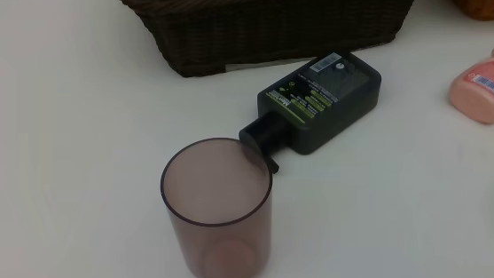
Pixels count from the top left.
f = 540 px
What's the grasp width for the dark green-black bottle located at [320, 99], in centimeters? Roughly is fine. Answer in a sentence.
A grasp on the dark green-black bottle located at [320, 99] requires a jaw opening of about 7 cm.
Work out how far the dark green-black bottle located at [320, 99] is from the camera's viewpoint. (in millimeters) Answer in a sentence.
The depth of the dark green-black bottle located at [320, 99] is 459 mm.
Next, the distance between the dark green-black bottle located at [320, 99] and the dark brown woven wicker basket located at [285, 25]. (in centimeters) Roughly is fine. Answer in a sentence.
A string stretched from the dark green-black bottle located at [320, 99] to the dark brown woven wicker basket located at [285, 25] would measure 9 cm.
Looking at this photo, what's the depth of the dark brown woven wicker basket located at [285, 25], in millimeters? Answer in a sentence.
The dark brown woven wicker basket located at [285, 25] has a depth from the camera of 502 mm.
